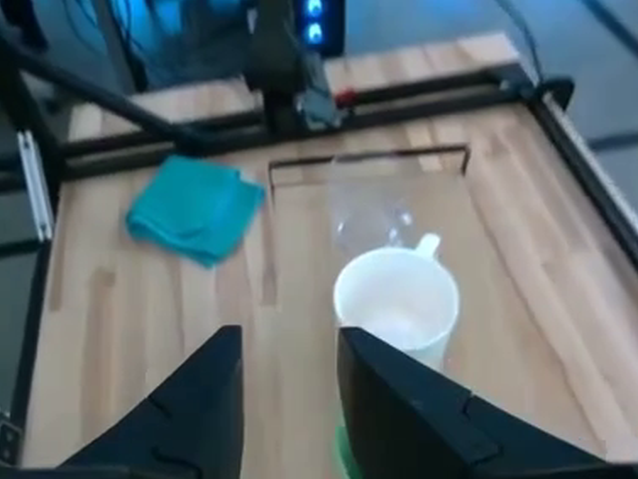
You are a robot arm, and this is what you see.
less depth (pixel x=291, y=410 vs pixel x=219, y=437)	pixel x=219, y=437
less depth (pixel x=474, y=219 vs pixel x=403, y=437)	pixel x=403, y=437
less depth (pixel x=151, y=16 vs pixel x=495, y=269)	pixel x=495, y=269
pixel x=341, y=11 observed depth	2289mm
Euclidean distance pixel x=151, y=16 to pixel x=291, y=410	1909mm
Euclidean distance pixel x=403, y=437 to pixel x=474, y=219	703mm
